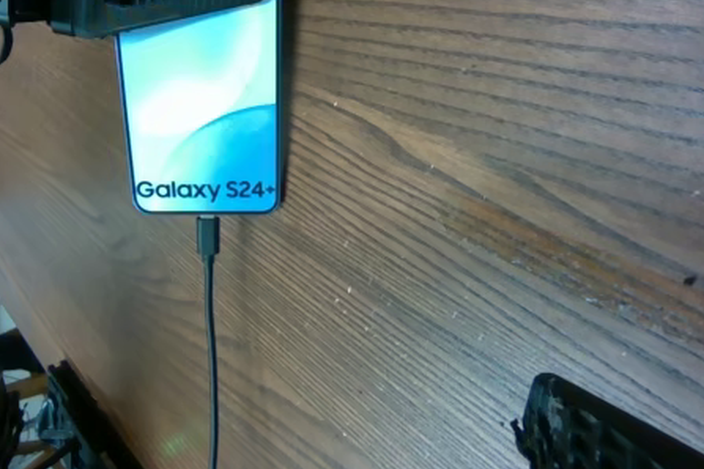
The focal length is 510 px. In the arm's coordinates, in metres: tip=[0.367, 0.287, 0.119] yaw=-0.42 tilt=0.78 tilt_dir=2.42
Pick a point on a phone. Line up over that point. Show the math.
Phone: pixel (197, 62)
Where the gripper would land: (519, 253)
Gap right in the picture ≈ -0.137 m
Gap up in the picture ≈ 0.070 m
Picture right, in the arm's axes = (cos(yaw), sin(yaw)) = (cos(-0.42), sin(-0.42)) = (0.913, -0.408)
Picture up, in the arm's axes = (-sin(yaw), cos(yaw)) = (0.408, 0.913)
Move = gap right × picture right + gap up × picture up = -0.137 × (0.913, -0.408) + 0.070 × (0.408, 0.913) = (-0.097, 0.120) m
Target = tip + move = (0.367, 0.287) + (-0.097, 0.120) = (0.270, 0.407) m
Distance to move = √((-0.097)² + 0.120²) = 0.154 m
Lined up before moving (within 0.02 m)? 0.154 ≥ 0.02, so no
